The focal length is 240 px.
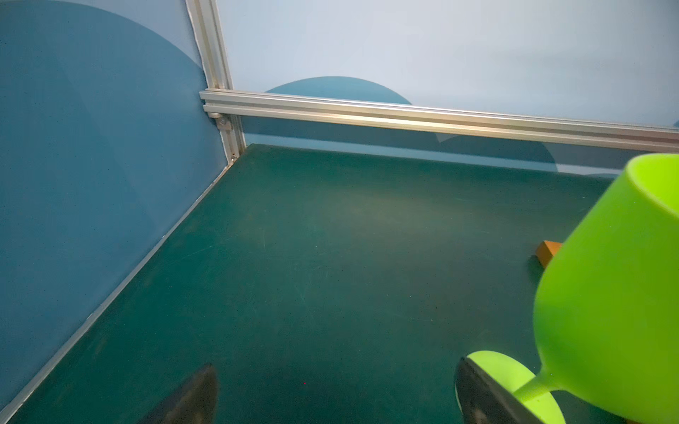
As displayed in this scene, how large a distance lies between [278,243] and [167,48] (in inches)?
12.00

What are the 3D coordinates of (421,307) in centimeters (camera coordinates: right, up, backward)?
(8.4, -6.5, -23.0)

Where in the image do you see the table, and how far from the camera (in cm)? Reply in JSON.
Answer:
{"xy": [331, 257], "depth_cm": 27.0}

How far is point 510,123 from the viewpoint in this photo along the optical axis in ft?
1.245

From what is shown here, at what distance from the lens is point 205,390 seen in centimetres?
8.2

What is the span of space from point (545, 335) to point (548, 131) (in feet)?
1.369

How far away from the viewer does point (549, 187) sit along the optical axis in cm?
39.6

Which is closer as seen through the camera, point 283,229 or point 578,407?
point 578,407

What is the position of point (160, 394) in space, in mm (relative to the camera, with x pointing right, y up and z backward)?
(-127, -107, -174)

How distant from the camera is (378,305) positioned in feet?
0.755

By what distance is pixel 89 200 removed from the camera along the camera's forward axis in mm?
248

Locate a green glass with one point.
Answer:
[605, 293]

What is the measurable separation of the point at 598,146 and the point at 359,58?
0.401 meters

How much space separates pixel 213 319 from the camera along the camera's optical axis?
0.706 ft

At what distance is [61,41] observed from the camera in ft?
0.724

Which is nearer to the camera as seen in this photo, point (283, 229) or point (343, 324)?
point (343, 324)

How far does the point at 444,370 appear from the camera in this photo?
0.630 ft

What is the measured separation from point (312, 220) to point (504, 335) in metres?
0.230

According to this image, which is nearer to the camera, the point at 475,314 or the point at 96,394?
the point at 96,394
